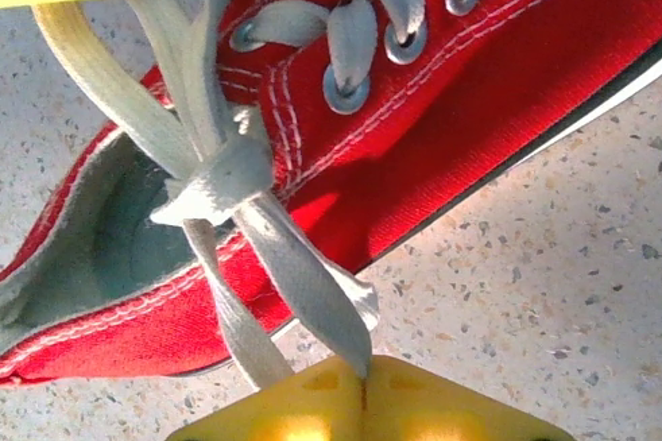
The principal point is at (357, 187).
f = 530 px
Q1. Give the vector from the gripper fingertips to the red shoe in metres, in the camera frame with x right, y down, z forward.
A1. (0.032, -0.063, 0.012)

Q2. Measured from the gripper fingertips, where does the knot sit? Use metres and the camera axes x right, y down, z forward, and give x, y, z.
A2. (-0.020, -0.036, -0.014)

